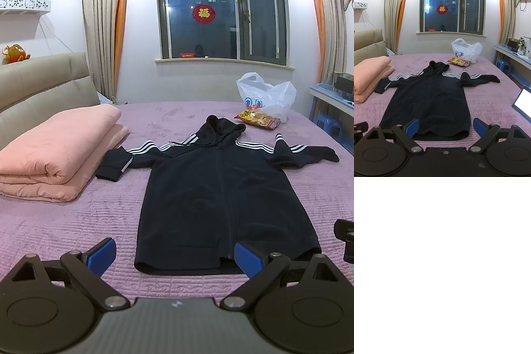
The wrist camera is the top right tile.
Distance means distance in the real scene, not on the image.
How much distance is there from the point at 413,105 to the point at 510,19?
2819mm

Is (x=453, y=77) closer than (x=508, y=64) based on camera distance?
Yes

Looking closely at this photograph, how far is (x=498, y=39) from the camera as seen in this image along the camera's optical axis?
2098 mm

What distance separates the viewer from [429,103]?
571mm

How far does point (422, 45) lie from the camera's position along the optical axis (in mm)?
2197

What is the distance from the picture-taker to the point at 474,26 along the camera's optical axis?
2.07 meters

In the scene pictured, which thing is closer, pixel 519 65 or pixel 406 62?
pixel 406 62

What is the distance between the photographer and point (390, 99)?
2.070 feet

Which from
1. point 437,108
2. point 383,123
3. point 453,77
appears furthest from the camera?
point 453,77

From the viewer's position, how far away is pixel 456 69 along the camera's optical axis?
107.5 centimetres

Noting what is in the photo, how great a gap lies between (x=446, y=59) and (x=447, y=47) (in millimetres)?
1001

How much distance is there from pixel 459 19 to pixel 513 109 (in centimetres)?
230.3

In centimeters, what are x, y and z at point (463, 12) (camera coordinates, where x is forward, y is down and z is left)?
(189.4, -182.3, -48.5)

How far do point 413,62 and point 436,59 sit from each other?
1.057ft

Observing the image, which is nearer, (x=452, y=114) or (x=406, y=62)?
(x=452, y=114)

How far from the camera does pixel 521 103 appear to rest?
0.52m

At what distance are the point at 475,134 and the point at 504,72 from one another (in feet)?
7.38

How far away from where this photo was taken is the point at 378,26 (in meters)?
1.52

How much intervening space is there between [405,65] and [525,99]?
1.30 m

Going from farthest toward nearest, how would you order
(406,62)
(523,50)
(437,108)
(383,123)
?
(523,50)
(406,62)
(437,108)
(383,123)

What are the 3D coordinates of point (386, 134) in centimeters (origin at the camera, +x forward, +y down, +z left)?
(7.6, 4.1, 5.2)

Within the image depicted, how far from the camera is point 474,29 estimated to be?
2.10m

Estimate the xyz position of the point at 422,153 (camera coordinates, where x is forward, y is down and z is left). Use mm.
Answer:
(51, 39, 13)
